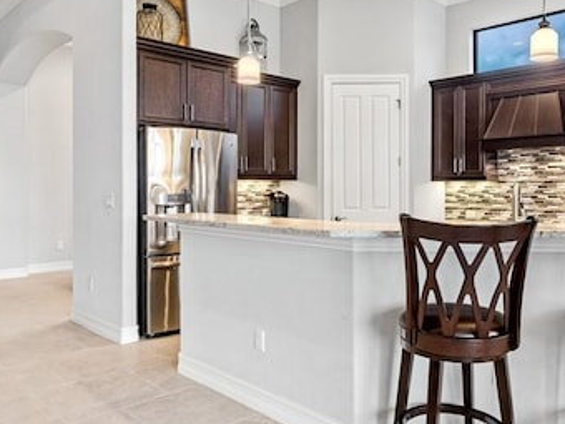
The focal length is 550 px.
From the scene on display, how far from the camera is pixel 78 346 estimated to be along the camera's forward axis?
4.12 metres

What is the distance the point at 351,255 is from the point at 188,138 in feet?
8.27

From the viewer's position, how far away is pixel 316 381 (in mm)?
2590

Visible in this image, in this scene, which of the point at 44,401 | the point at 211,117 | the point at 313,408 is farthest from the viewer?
the point at 211,117

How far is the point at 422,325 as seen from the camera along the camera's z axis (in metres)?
2.02

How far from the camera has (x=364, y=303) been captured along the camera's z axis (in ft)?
7.89

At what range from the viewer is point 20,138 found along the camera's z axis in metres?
7.12

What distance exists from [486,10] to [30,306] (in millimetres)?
5491

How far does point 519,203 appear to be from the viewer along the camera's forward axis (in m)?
5.26

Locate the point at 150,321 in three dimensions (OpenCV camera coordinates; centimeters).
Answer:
(-102, 85, 430)

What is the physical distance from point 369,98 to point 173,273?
2683mm

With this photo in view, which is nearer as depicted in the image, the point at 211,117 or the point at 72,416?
the point at 72,416

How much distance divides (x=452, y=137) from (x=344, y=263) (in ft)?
11.6

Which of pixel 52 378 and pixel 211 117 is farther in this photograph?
pixel 211 117

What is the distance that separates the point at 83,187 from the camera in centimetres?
469

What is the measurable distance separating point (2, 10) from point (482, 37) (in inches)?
212

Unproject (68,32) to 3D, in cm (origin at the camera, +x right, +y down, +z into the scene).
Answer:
(-190, -160, 489)

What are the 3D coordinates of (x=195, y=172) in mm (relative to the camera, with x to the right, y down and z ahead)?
(-719, -334, 4556)

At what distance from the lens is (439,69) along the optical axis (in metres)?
5.81

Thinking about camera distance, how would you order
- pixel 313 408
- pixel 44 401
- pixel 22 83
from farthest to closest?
pixel 22 83
pixel 44 401
pixel 313 408

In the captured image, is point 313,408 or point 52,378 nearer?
point 313,408

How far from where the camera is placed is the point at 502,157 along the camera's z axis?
5.41m

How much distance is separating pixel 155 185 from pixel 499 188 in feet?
11.1
